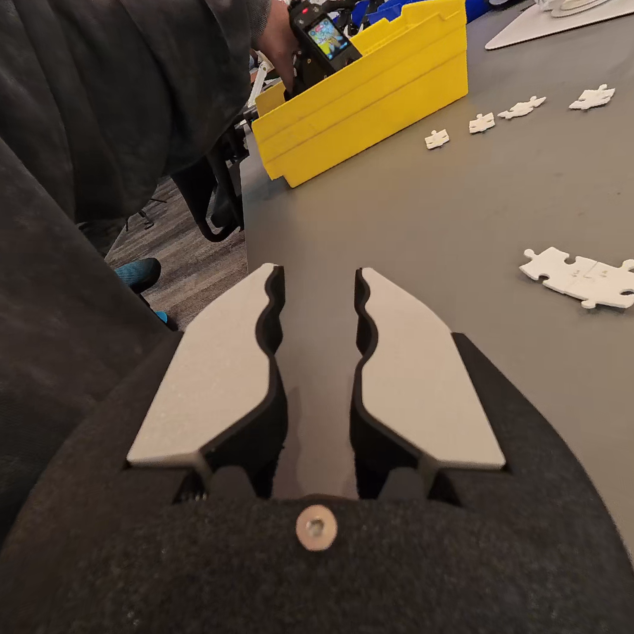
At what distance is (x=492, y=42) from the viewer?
19.64 inches

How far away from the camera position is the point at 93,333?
0.230 metres

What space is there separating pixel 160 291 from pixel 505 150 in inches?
87.12

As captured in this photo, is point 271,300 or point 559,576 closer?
point 559,576

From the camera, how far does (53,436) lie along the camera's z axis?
175 mm

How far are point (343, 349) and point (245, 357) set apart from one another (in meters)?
0.153

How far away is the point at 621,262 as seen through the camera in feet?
0.598

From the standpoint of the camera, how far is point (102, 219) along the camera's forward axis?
39.4cm

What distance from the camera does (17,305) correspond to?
0.615 ft

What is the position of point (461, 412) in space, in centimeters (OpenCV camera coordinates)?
(3.1, 2.0, 7.2)

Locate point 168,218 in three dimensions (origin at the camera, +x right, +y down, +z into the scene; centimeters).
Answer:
(-150.5, -100.5, 332.2)

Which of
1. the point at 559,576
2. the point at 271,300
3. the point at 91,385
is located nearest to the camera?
the point at 559,576

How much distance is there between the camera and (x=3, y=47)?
9.67 inches

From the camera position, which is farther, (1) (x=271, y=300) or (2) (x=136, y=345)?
(2) (x=136, y=345)

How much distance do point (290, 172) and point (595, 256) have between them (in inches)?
14.44

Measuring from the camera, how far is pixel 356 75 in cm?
37.9

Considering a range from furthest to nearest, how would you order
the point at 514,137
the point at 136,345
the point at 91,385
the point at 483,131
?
the point at 483,131 > the point at 514,137 > the point at 136,345 > the point at 91,385

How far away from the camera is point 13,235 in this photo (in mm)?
197

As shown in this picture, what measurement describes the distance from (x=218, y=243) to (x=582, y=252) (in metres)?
2.298

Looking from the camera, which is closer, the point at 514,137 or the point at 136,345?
the point at 136,345

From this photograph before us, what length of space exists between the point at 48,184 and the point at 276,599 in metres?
0.349

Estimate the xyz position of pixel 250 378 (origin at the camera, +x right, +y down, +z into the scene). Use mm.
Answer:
(-16, 14, 79)

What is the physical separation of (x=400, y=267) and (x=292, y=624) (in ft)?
0.793
